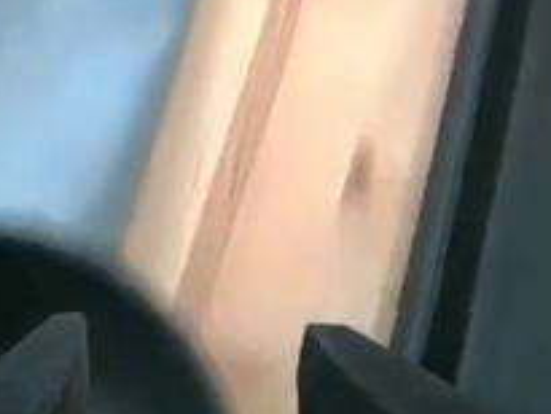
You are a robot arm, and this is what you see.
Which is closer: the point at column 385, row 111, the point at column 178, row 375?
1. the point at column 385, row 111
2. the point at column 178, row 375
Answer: 2. the point at column 178, row 375
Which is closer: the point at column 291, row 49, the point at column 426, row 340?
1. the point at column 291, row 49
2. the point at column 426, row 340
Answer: 2. the point at column 426, row 340
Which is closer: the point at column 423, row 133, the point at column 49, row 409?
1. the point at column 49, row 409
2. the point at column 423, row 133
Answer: 1. the point at column 49, row 409
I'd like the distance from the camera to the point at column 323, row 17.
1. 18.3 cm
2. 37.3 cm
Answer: 2. 37.3 cm
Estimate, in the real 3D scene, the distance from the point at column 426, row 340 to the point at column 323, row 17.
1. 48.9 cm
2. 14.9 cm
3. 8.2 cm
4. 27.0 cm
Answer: 2. 14.9 cm
